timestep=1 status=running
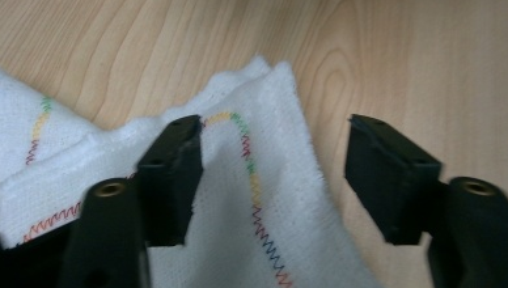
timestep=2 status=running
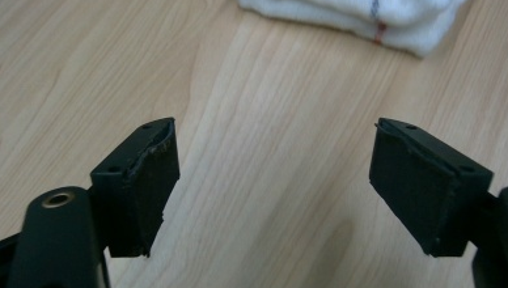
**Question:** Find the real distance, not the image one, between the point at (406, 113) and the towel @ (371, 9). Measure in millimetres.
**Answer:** About 57 millimetres, straight-line.

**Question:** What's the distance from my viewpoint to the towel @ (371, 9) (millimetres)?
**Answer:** Estimated at 147 millimetres.

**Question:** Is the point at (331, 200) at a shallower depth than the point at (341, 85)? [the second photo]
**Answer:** yes

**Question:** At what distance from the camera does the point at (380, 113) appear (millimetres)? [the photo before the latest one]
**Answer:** It's 136 millimetres away.

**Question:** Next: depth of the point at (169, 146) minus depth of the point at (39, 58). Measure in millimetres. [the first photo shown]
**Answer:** -79 millimetres.

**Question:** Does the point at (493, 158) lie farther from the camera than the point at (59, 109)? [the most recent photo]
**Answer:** no

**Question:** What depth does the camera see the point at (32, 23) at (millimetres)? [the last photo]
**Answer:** Looks like 245 millimetres.

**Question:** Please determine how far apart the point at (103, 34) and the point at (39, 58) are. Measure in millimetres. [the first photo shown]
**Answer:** Looks like 37 millimetres.

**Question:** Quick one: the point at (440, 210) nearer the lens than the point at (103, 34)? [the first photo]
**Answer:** yes

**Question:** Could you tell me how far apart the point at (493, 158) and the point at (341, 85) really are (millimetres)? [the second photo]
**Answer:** ~78 millimetres

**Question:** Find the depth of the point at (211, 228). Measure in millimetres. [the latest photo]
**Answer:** The point at (211, 228) sits about 142 millimetres away.

